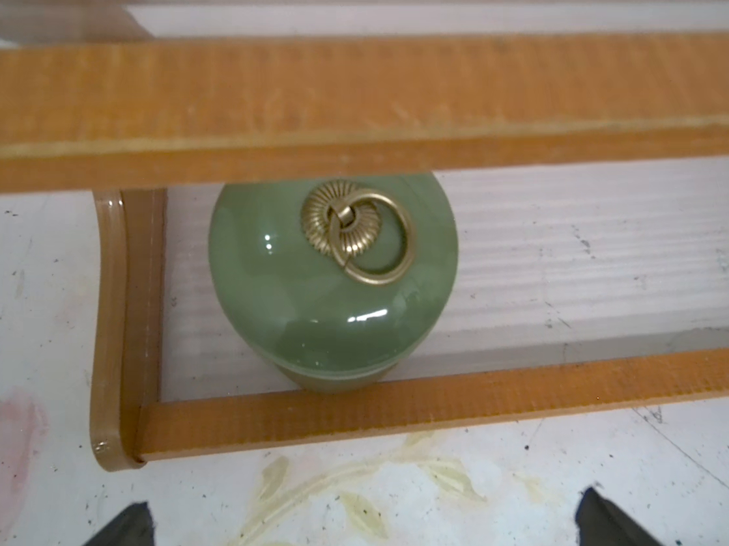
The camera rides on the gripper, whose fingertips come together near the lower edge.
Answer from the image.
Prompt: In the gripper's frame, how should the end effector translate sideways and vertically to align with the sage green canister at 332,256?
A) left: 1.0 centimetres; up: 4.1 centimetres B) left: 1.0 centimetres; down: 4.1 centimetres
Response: A

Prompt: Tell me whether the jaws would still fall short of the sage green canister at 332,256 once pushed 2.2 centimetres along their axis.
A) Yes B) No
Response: A

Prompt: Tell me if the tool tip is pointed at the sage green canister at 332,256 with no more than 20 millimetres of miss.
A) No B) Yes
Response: A

